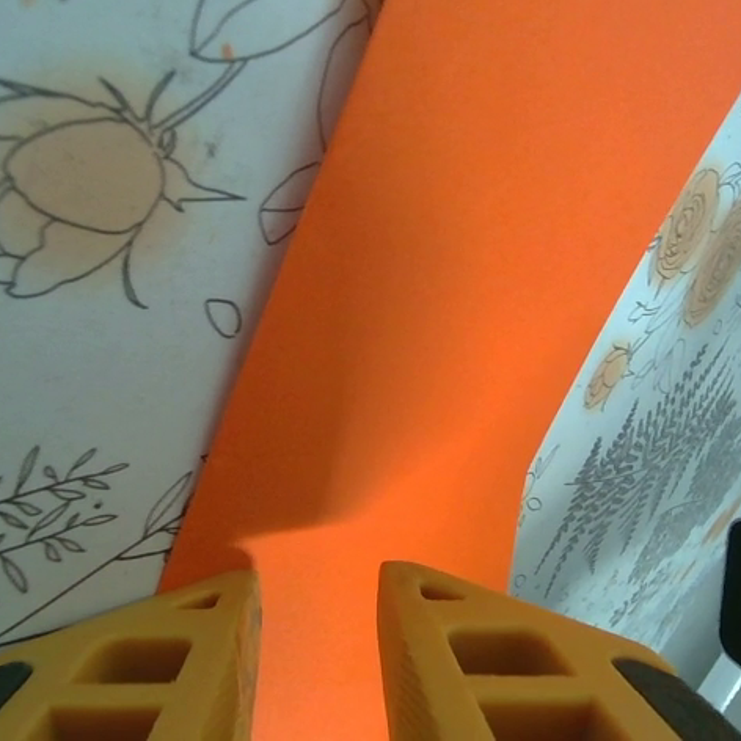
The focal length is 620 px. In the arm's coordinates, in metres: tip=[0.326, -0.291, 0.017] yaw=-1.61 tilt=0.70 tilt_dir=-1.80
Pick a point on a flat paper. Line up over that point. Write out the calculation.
Flat paper: pixel (485, 270)
Going straight down, the gripper lands at: (291, 568)
Offset right in the image ≈ 0.039 m
Offset up in the image ≈ 0.040 m
Image right, in the arm's axes = (cos(yaw), sin(yaw)) = (cos(-1.61), sin(-1.61)) = (-0.039, -0.999)
Image up, in the arm's axes = (-sin(yaw), cos(yaw)) = (0.999, -0.039)
Move = offset right * image right + offset up * image up = 0.039 * (-0.039, -0.999) + 0.040 * (0.999, -0.039) = (0.038, -0.041) m
Goal = tip + move = (0.326, -0.291) + (0.038, -0.041) = (0.364, -0.332) m
Length of the move = sqrt(0.038^2 + (-0.041)^2) = 0.056 m
Lined up before the move (within 0.02 m)? 0.056 >= 0.02, so no
